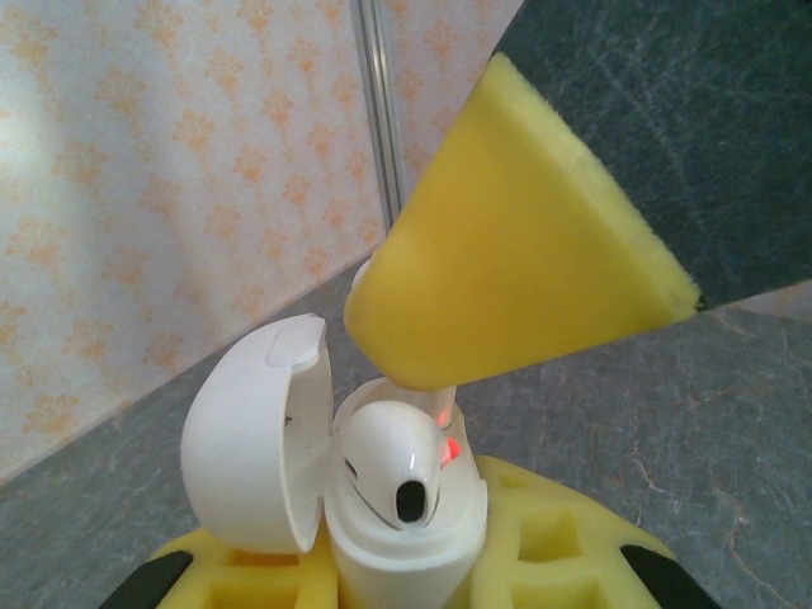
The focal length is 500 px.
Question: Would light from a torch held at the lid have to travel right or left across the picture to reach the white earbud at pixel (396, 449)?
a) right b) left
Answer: a)

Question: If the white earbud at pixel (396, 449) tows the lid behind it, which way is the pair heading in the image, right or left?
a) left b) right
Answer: b)

